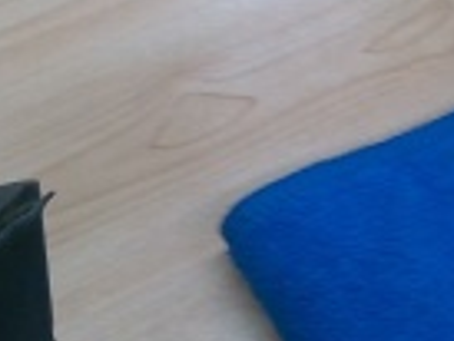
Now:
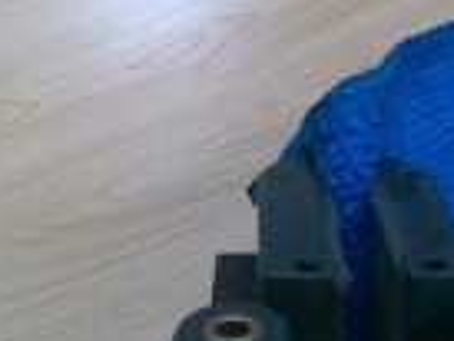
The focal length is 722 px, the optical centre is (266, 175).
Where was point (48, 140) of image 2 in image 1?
[276, 153]
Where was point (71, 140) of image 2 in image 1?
[305, 154]
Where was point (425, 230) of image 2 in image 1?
on the gripper
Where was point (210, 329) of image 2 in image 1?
on the gripper
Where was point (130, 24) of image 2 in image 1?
out of view
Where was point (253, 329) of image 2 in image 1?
on the gripper
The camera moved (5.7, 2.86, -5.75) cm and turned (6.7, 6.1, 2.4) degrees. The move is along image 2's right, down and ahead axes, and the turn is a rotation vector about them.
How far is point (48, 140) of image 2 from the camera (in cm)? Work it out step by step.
Same point in image 1: (276, 153)
Lens distortion: small
Corrected for the turn = (276, 153) rotated by (-6.7, -6.1, -2.4) degrees = (200, 239)
Disparity in x = 200 - 48 = 152 px
Pixels from centre = 200 - 266 = -66 px
Depth = (focal length * move right - pixels from centre * move ahead) / disparity = (722 * 5.7 - (-66) * (-5.75)) / 152 = (4115.4 - 379.5) / 152 = 3735.9 / 152 = 24.6 cm
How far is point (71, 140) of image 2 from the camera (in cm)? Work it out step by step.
Same point in image 1: (305, 154)
Lens distortion: small
Corrected for the turn = (305, 154) rotated by (-6.7, -6.1, -2.4) degrees = (229, 239)
Disparity in x = 229 - 71 = 158 px
Pixels from centre = 229 - 266 = -37 px
Depth = (focal length * move right - pixels from centre * move ahead) / disparity = (722 * 5.7 - (-37) * (-5.75)) / 158 = (4115.4 - 212.75) / 158 = 3902.65 / 158 = 24.7 cm
